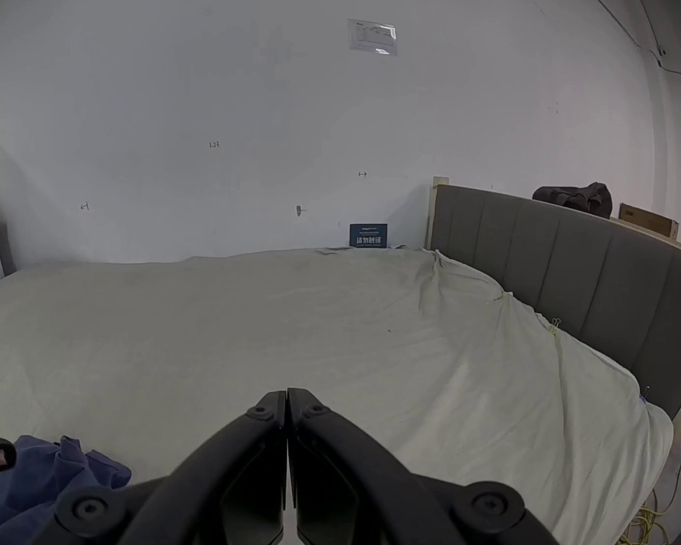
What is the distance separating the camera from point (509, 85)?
1164 mm

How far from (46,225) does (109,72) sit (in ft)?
2.615

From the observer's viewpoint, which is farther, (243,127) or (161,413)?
(243,127)

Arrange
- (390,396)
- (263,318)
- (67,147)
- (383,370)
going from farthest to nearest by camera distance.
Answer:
(67,147), (263,318), (383,370), (390,396)

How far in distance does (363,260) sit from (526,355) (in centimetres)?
64.9

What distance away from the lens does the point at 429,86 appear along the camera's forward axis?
1.080 metres

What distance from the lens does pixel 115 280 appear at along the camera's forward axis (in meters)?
0.746

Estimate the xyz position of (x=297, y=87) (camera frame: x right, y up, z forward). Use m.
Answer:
(-0.145, 0.739, 0.959)

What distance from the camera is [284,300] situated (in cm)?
71.1

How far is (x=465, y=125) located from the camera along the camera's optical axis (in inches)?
46.64

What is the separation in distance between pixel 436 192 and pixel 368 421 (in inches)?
40.40

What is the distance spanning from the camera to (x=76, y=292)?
626 millimetres

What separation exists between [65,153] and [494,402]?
66.28 inches

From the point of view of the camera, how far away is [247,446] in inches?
2.53

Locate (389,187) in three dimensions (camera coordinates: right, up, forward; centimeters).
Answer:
(22.2, 36.7, 119.8)

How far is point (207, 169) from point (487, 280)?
3.536 feet

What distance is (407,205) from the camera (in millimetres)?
1248

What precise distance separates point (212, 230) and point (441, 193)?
3.166ft

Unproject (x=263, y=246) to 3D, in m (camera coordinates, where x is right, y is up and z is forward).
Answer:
(-0.320, 0.111, 1.145)

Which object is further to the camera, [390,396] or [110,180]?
[110,180]

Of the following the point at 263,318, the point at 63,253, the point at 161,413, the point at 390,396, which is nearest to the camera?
the point at 161,413

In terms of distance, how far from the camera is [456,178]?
1.262m

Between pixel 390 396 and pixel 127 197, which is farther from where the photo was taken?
pixel 127 197
